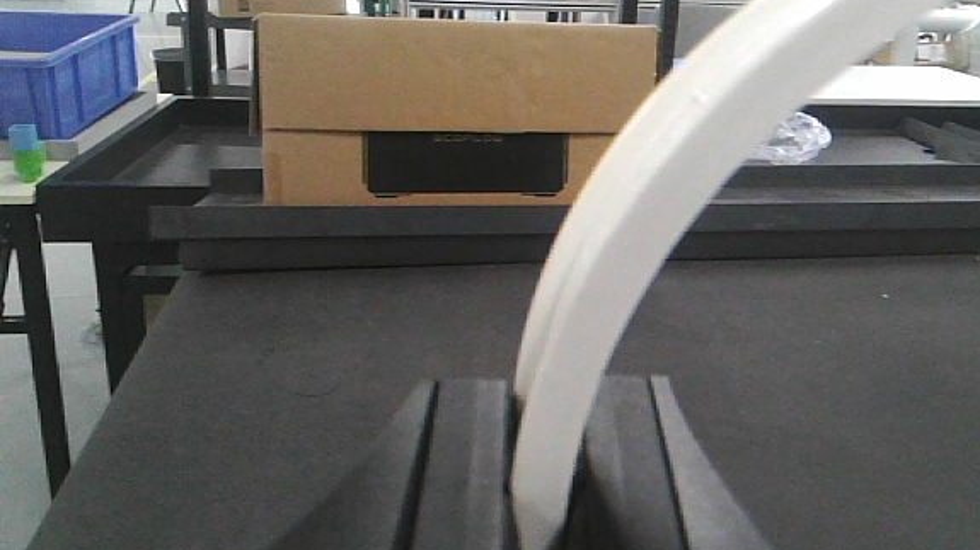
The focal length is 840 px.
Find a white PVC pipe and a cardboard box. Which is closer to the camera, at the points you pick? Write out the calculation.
White PVC pipe: pixel (824, 17), depth ≈ 8.0 cm
Cardboard box: pixel (479, 111), depth ≈ 97.0 cm
Comparison: 8.0 < 97.0
Answer: white PVC pipe
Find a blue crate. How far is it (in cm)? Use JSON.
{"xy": [65, 62], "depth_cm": 141.3}
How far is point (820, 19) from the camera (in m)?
0.08
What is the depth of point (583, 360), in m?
0.08
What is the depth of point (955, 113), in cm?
196.3
